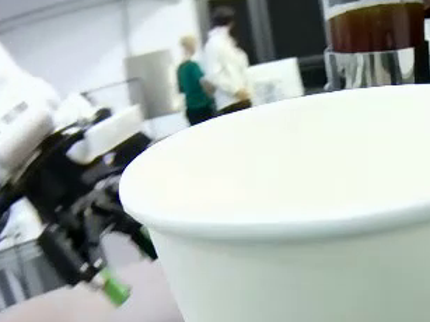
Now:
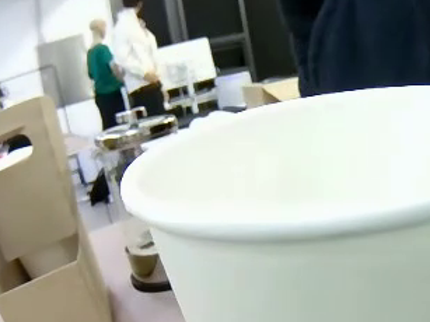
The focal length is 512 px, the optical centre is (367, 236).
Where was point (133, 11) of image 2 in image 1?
[225, 30]
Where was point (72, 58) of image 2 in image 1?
[159, 71]
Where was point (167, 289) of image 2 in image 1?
hidden
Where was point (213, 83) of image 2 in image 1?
hidden
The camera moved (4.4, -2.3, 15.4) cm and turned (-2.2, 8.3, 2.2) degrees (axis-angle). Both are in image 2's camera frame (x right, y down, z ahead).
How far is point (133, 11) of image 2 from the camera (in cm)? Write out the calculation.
Same point in image 1: (225, 30)
Lens distortion: too large to triangulate
Depth by eye ≈ 363.2 cm
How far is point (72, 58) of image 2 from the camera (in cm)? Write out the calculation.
Same point in image 1: (159, 71)
Lens distortion: too large to triangulate
Depth by eye ≈ 506.1 cm
